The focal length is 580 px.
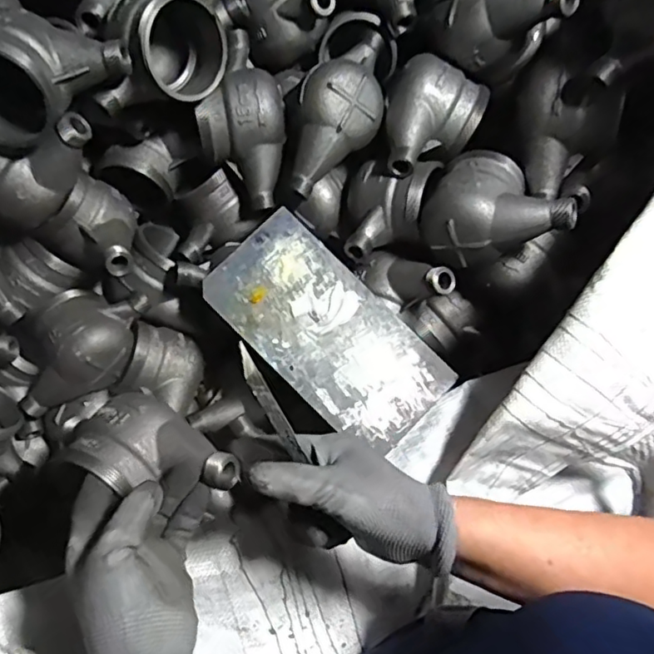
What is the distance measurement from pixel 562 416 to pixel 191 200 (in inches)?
15.97

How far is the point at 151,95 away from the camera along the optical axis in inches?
19.84

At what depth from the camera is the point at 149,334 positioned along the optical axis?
0.584 metres

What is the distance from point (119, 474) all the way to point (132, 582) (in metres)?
0.093

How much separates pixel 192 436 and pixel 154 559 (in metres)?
0.100

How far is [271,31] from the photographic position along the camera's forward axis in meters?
0.576

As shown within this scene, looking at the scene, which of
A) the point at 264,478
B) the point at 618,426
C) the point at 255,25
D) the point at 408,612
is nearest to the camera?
the point at 264,478

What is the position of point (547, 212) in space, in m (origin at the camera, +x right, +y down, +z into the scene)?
(0.181, -0.093, 0.499)

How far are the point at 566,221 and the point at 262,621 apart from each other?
40.9cm

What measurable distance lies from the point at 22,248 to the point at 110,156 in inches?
4.87

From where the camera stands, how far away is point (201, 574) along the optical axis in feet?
1.448

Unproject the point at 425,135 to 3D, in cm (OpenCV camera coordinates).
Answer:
(8.9, -17.5, 55.4)

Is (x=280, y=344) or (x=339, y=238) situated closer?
(x=280, y=344)

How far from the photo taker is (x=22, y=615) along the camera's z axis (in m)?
0.391

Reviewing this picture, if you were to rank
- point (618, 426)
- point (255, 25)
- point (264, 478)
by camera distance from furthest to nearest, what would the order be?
point (255, 25) → point (618, 426) → point (264, 478)

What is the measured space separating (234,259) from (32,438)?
0.298 m

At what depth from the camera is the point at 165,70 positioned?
1.791 feet

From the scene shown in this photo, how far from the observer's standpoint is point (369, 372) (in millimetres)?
558

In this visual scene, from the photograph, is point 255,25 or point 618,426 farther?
point 255,25

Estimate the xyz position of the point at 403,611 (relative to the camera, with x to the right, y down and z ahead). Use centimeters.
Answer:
(7.0, 26.3, 52.2)

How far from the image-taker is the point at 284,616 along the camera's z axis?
1.514 ft

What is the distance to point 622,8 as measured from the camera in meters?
0.455

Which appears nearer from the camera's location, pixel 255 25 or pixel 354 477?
pixel 354 477
